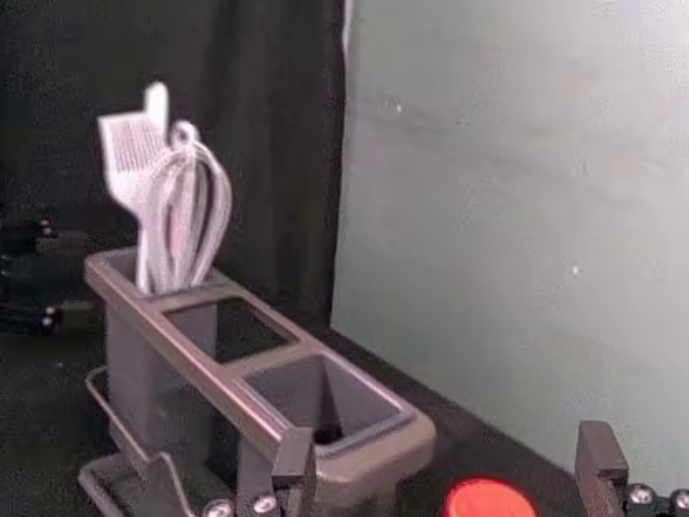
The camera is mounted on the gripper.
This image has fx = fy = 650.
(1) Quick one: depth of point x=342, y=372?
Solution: 30.8 centimetres
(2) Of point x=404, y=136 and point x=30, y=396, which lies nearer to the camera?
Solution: point x=30, y=396
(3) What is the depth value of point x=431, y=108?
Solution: 90.8 centimetres
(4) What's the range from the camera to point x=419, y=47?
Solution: 90.0 centimetres
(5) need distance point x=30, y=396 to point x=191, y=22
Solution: 57.5 centimetres
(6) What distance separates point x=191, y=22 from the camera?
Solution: 91.0 centimetres
